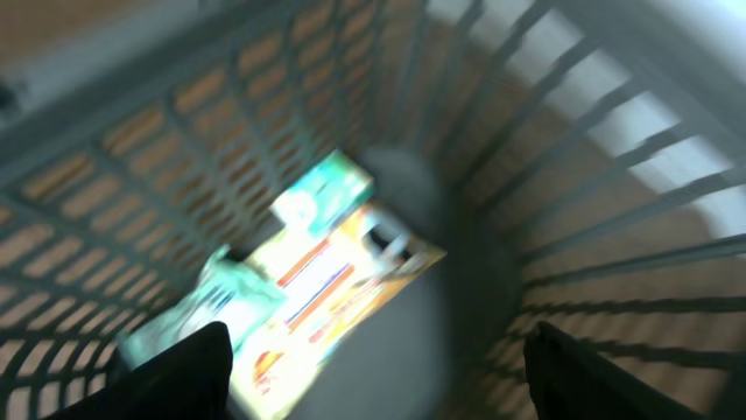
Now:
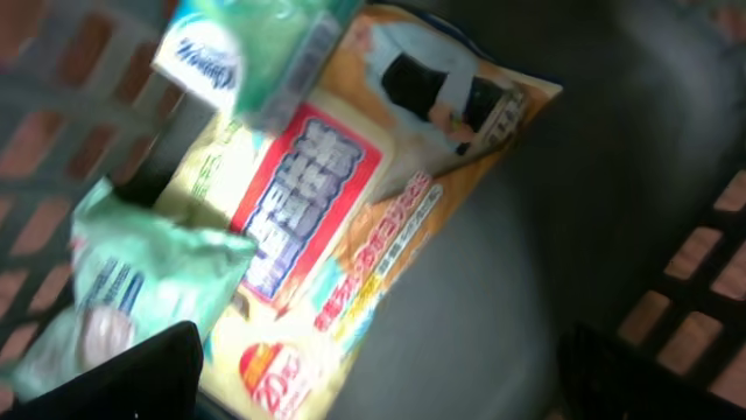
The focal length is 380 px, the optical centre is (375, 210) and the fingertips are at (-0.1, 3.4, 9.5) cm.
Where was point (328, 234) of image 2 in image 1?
[325, 297]
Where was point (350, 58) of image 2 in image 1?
[356, 220]
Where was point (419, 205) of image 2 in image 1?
[370, 292]
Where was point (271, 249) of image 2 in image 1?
[294, 298]
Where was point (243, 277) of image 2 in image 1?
[276, 309]
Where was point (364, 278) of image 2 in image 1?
[338, 321]
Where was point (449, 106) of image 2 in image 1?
[393, 251]
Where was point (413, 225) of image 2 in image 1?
[366, 301]
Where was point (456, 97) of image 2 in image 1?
[397, 248]
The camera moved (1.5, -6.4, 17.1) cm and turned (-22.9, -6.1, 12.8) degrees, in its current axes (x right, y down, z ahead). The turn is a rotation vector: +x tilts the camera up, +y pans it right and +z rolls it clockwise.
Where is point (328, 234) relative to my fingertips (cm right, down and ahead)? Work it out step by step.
Match in image 1: (325, 297)
Lens distortion: small
With the camera's turn undone = (325, 297) rotated by (22.9, 6.1, -12.8) degrees = (369, 148)
Parallax in y = 148 - 234 = -86 px
Pixels from centre = 148 - 210 = -62 px
Depth = (focal length · move down - pixels from centre · move ahead) / parallax = (380 · (-6.4) - (-62) · 17.1) / (-86) = (-2432 - (-1060.2)) / (-86) = -1371.8 / (-86) = 16.0 cm
Right of the camera = (x - centre x) · depth / focal length = (328 - 375) · 16.0 / 380 = -2.0 cm
Down from the camera = (y - centre y) · depth / focal length = (234 - 210) · 16.0 / 380 = 1.0 cm
Offset = (right, down, depth) - fingertips = (-2.0, 1.0, 16.0) - (-0.1, 3.4, 9.5) = (-1.9, -2.4, 6.5) cm
If I closed now, would that point be between the fingertips? no
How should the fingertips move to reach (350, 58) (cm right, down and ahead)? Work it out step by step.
Match in image 1: (356, 220)
Lens distortion: small
With the camera's turn undone = (356, 220) rotated by (22.9, 6.1, -12.8) degrees = (382, 62)
Parallax in x = 382 - 350 = 32 px
Pixels from centre = 382 - 375 = 7 px
Depth = (focal length · move right - pixels from centre · move ahead) / parallax = (380 · 1.5 - 7 · 17.1) / 32 = (570 - 119.7) / 32 = 450.3 / 32 = 14.1 cm
Right of the camera = (x - centre x) · depth / focal length = (350 - 375) · 14.1 / 380 = -0.9 cm
Down from the camera = (y - centre y) · depth / focal length = (58 - 210) · 14.1 / 380 = -5.6 cm
Offset = (right, down, depth) - fingertips = (-0.9, -5.6, 14.1) - (-0.1, 3.4, 9.5) = (-0.8, -9.0, 4.6) cm
If I closed now, would that point be between the fingertips? no
